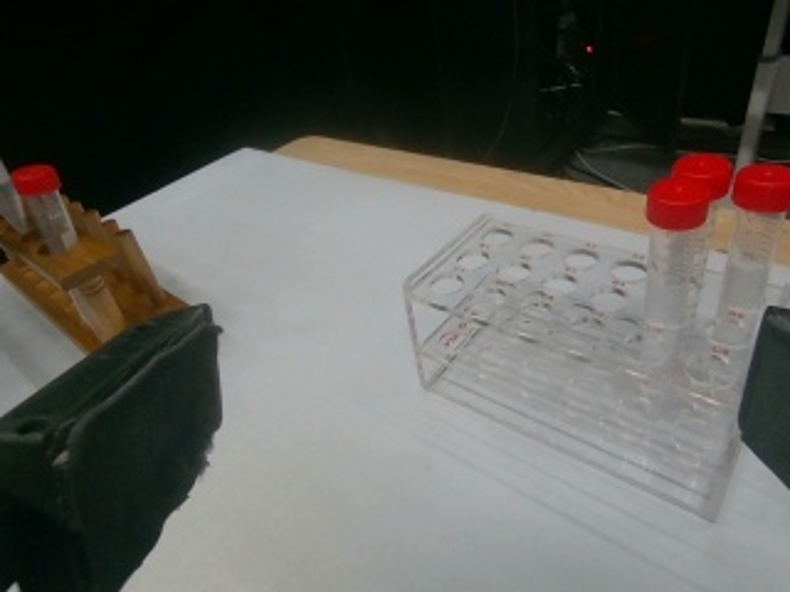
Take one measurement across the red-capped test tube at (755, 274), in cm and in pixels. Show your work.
True span ≈ 6.8 cm
Edges: (746, 343), (770, 165)
Span in pixels = √((770 − 746)² + (343 − 165)²) = 180 px
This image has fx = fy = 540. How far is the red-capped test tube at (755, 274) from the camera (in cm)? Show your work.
Distance from the camera = focal length × true span / span in pixels = 540 × 6.8 / 180 = 20.4 cm
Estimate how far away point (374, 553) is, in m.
0.232
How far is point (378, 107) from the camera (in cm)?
165.6
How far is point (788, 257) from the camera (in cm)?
38.5
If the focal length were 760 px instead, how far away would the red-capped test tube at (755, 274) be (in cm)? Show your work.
Distance from the camera = focal length × true span / span in pixels = 760 × 6.8 / 180 = 28.7 cm
